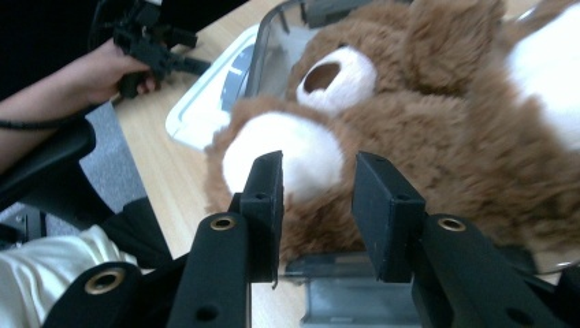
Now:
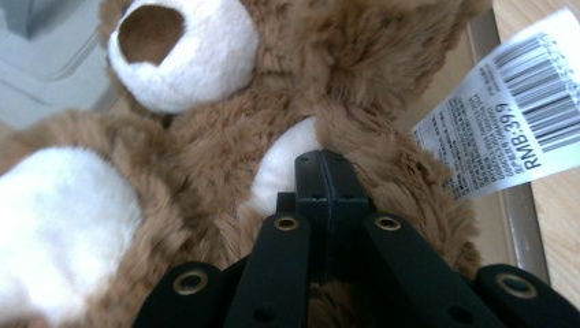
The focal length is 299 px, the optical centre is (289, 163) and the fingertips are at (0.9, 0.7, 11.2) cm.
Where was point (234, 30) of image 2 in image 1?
[365, 66]
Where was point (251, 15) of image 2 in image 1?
[372, 62]
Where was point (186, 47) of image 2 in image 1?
[341, 76]
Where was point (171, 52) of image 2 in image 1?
[336, 79]
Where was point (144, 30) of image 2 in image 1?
[319, 74]
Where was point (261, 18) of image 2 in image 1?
[378, 63]
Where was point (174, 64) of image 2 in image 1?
[334, 86]
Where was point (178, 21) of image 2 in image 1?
[339, 64]
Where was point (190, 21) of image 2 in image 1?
[343, 64]
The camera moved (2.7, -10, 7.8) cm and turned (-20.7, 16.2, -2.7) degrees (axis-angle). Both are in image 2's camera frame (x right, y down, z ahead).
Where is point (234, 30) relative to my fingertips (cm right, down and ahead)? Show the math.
Match in image 1: (365, 66)
Lens distortion: small
With the camera's turn undone = (365, 66) rotated by (20.7, -16.2, 2.7) degrees = (293, -67)
Disparity in y = -67 − 30 = -97 px
Pixels from centre = -67 − 163 = -230 px
Depth = (focal length × move down − pixels from centre × move ahead) ÷ disparity = (299 × (-10) − (-230) × 7.8) ÷ (-97) = (-2990 − (-1794)) ÷ (-97) = -1196 ÷ (-97) = 12.3 cm
Right of the camera = (x − centre x) × depth ÷ focal length = (234 − 289) × 12.3 ÷ 299 = -2.3 cm
Down from the camera = (y − centre y) × depth ÷ focal length = (30 − 163) × 12.3 ÷ 299 = -5.5 cm
From the fingertips = (right, down, depth) − fingertips = (-2.3, -5.5, 12.3) − (0.9, 0.7, 11.2) = (-3.2, -6.2, 1.1) cm
Would the fingertips close on that exact spot? no
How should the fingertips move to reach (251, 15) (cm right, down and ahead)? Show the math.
Match in image 1: (372, 62)
Lens distortion: small
With the camera's turn undone = (372, 62) rotated by (20.7, -16.2, 2.7) degrees = (301, -71)
Disparity in y = -71 − 15 = -86 px
Pixels from centre = -71 − 163 = -234 px
Depth = (focal length × move down − pixels from centre × move ahead) ÷ disparity = (299 × (-10) − (-234) × 7.8) ÷ (-86) = (-2990 − (-1825.2)) ÷ (-86) = -1164.8 ÷ (-86) = 13.5 cm
Right of the camera = (x − centre x) × depth ÷ focal length = (251 − 289) × 13.5 ÷ 299 = -1.7 cm
Down from the camera = (y − centre y) × depth ÷ focal length = (15 − 163) × 13.5 ÷ 299 = -6.7 cm
From the fingertips = (right, down, depth) − fingertips = (-1.7, -6.7, 13.5) − (0.9, 0.7, 11.2) = (-2.6, -7.4, 2.3) cm
Would the fingertips close on that exact spot? no
